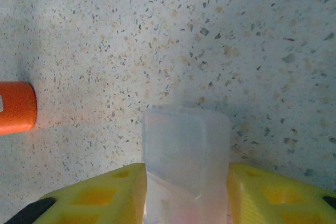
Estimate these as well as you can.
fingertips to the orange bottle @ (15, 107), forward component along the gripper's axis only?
10.8 cm
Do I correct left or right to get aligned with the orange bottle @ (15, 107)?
left
